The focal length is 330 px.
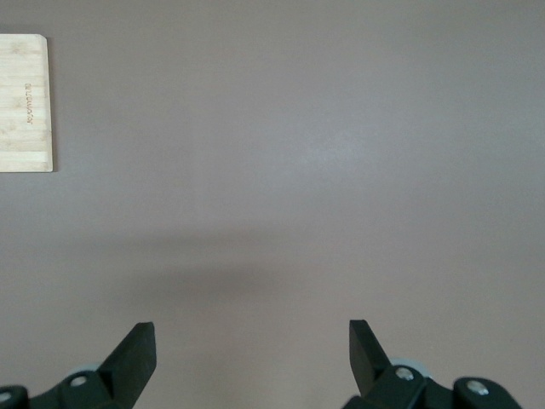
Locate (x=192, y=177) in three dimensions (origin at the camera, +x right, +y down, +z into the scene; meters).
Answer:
(-0.150, -0.051, 0.600)

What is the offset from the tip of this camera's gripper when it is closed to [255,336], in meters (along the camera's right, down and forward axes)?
(-0.024, 0.185, 0.453)

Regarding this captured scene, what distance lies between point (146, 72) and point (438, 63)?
0.52 m

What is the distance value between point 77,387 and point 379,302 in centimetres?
58.3

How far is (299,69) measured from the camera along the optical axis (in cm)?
58.7

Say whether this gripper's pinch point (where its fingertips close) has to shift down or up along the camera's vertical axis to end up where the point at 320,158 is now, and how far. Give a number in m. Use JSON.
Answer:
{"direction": "up", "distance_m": 0.145}

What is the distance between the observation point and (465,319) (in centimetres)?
61.2

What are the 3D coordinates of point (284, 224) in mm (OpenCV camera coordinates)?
(19, 34, 604)

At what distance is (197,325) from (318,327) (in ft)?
0.74

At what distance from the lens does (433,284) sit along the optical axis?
1.997 feet

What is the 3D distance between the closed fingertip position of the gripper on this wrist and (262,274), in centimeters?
45.1

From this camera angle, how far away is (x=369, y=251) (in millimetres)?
606

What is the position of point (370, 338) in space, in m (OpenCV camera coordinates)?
(0.037, 0.052, 0.127)

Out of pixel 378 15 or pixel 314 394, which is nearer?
pixel 378 15

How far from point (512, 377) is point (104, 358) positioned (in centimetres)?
77.3

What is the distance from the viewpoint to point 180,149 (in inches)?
23.51

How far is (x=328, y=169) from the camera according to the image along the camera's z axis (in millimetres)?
598

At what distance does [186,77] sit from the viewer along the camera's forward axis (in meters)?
0.59

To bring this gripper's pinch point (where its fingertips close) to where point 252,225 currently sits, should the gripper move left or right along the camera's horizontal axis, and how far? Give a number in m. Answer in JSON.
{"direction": "left", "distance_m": 0.030}

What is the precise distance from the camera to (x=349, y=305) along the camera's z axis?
612mm

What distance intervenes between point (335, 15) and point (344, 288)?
1.615ft

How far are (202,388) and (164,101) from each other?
1.769 ft

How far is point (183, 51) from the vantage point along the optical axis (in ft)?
1.93
